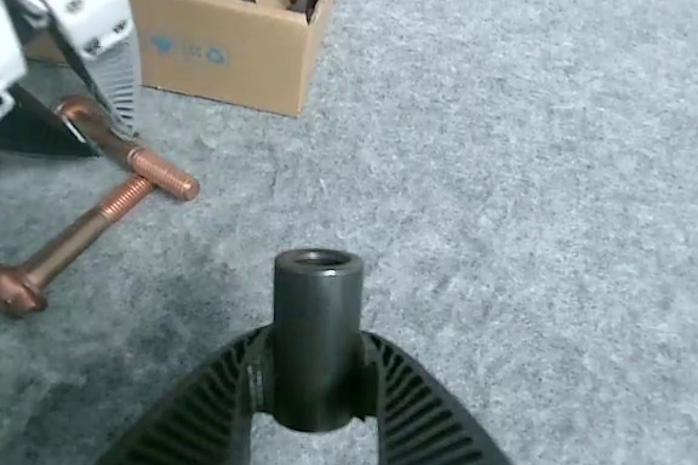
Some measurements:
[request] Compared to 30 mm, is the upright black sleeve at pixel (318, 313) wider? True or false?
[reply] false
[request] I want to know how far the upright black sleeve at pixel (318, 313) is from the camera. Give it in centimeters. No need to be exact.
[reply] 11
